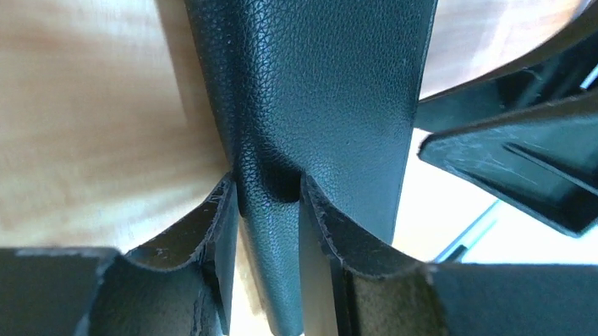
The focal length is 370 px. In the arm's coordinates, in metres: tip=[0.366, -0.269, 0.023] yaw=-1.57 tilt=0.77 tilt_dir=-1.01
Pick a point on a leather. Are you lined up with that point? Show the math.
Leather: pixel (266, 186)
Going straight down, the gripper lands at: (268, 181)
Offset right in the image ≈ -0.007 m
Offset up in the image ≈ 0.004 m
Image right, in the arm's axes = (cos(yaw), sin(yaw)) = (cos(-1.57), sin(-1.57)) = (0.001, -1.000)
Image up, in the arm's axes = (-sin(yaw), cos(yaw)) = (1.000, 0.001)
Move = offset right × image right + offset up × image up = -0.007 × (0.001, -1.000) + 0.004 × (1.000, 0.001) = (0.004, 0.007) m
Goal = tip + move = (0.366, -0.269) + (0.004, 0.007) = (0.370, -0.262) m
Length of the move = √(0.004² + 0.007²) = 0.008 m
Lined up (within 0.02 m)? 0.008 < 0.02, so yes
